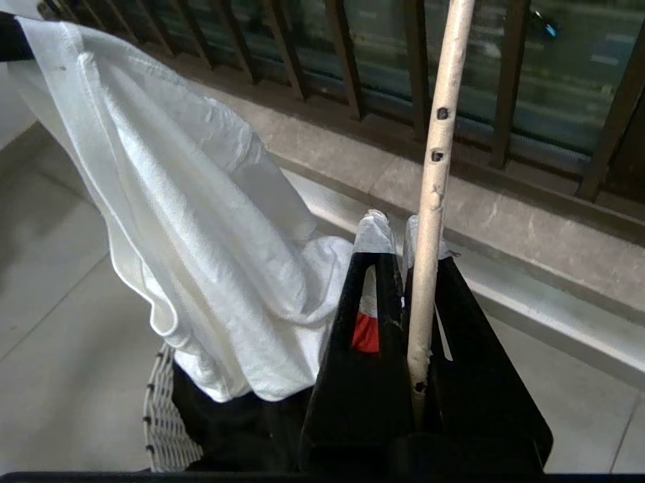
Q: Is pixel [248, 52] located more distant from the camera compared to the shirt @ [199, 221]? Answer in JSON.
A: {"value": true}
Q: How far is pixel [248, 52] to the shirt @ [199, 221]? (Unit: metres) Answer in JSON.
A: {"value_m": 0.596}
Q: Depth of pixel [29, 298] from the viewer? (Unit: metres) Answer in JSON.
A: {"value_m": 1.210}
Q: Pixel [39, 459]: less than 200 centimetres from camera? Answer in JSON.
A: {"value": true}
